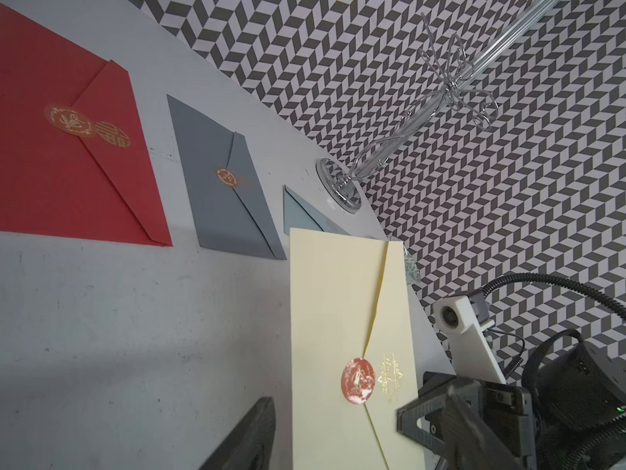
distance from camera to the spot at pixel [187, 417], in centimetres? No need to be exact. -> 19 cm
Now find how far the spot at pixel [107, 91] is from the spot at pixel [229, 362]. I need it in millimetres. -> 292 mm
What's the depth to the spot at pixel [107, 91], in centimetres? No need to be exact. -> 31 cm
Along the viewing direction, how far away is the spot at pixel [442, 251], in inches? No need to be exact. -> 28 in
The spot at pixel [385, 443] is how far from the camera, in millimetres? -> 181 mm
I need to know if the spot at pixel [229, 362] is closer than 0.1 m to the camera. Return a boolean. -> false
